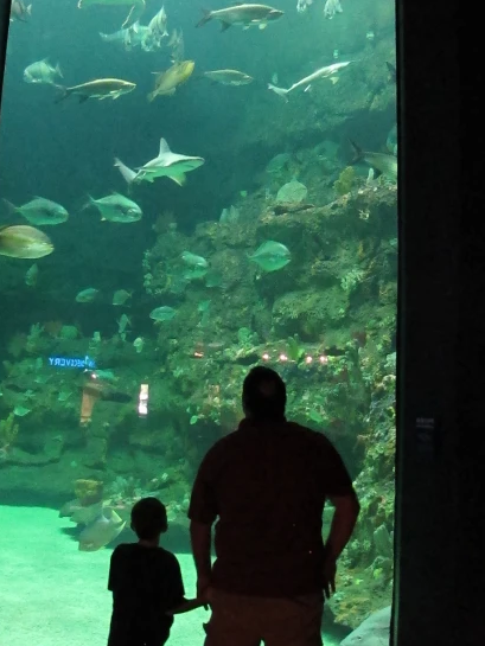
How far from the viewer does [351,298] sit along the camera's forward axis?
9.87 meters

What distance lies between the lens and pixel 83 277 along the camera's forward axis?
58.4 ft

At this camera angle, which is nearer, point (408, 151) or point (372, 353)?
point (408, 151)

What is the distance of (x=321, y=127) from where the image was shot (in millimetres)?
17019

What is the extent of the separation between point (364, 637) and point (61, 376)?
37.6 ft

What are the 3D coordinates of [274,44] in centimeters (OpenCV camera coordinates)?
(136, -1182, 2495)

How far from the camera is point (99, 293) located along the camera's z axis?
1768 centimetres

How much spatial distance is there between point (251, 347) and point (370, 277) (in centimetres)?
225

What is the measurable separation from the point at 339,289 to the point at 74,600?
601 centimetres

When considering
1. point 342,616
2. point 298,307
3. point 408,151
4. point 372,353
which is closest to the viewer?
point 408,151

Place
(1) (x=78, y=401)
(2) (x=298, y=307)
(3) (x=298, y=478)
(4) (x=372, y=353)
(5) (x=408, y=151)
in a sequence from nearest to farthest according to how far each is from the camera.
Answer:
(3) (x=298, y=478), (5) (x=408, y=151), (4) (x=372, y=353), (2) (x=298, y=307), (1) (x=78, y=401)

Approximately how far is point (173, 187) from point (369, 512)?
15.3 metres

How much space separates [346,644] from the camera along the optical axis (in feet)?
13.5

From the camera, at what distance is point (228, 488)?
6.24 feet

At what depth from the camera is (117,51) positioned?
27.4m

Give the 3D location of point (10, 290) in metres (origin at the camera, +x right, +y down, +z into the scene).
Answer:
(-6.40, -0.89, 16.60)

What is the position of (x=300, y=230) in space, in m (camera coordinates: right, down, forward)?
(1.09, -1.73, 11.22)

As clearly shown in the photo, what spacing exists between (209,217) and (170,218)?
300cm

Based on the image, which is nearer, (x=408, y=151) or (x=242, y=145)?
(x=408, y=151)

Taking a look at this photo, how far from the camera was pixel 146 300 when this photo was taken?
16.8 m

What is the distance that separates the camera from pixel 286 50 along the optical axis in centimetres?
2466

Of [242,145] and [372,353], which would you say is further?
[242,145]

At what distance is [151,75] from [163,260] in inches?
621
